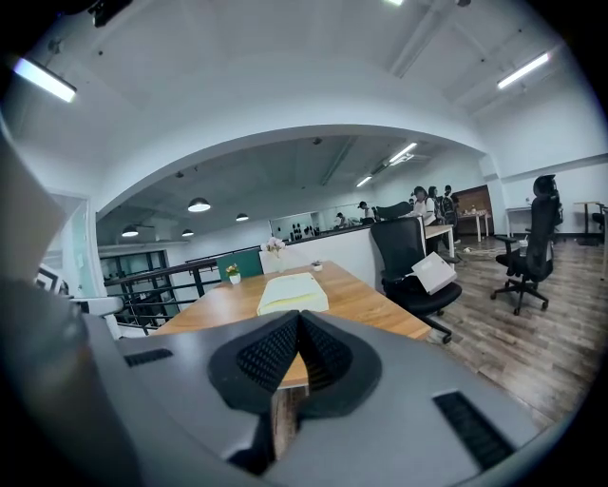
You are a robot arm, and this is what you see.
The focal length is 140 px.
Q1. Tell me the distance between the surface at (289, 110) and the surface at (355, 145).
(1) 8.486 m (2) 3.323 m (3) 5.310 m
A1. (2)

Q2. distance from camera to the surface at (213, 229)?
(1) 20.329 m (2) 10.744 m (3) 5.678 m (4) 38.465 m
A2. (3)

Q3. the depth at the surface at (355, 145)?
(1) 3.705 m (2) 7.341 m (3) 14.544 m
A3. (1)

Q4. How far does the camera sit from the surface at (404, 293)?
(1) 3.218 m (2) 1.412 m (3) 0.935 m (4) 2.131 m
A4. (3)

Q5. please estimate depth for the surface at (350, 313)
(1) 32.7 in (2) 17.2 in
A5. (2)

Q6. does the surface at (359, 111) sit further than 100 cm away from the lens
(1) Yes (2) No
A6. (1)

